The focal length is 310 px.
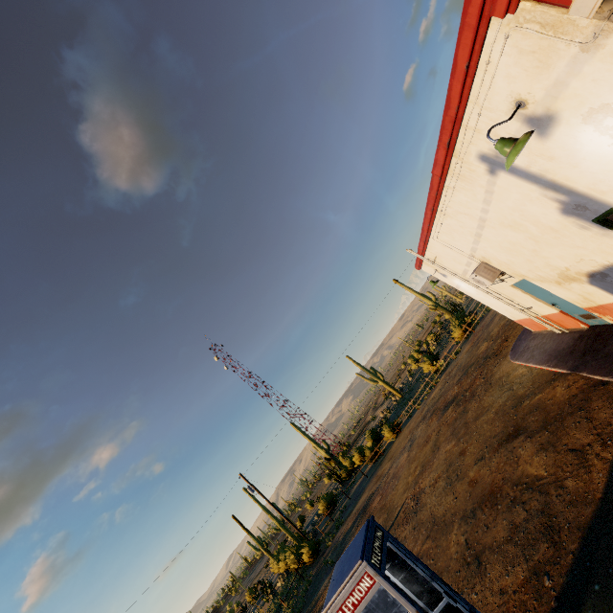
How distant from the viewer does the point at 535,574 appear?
5.02m

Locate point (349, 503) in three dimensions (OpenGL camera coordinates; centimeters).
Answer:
(364, -1683, -2620)

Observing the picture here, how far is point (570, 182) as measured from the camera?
164 inches

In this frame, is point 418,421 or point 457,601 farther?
point 418,421

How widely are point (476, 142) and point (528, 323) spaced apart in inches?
362

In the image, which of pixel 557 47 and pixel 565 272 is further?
pixel 565 272

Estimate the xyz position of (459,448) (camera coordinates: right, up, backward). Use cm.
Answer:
(560, -521, -1123)

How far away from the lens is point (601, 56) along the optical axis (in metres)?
2.71

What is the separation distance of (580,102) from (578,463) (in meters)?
6.07

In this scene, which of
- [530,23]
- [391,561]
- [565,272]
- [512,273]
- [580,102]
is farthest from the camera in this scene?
[512,273]

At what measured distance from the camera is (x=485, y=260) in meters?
8.27

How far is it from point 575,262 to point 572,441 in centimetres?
358

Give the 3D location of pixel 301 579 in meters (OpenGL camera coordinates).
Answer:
(-0.38, -19.75, -22.14)

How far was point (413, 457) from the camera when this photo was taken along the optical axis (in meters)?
16.1

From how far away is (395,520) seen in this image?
12695 millimetres

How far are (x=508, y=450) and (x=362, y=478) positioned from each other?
23.6 m

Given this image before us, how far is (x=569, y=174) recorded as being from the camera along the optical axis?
4070mm

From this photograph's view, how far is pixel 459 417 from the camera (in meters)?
13.4

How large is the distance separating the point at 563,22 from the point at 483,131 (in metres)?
1.64

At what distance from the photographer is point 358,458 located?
33.2m

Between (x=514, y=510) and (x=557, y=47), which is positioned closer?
(x=557, y=47)

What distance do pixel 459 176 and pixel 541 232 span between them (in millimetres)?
1828

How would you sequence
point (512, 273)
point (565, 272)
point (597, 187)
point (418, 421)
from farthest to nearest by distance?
1. point (418, 421)
2. point (512, 273)
3. point (565, 272)
4. point (597, 187)
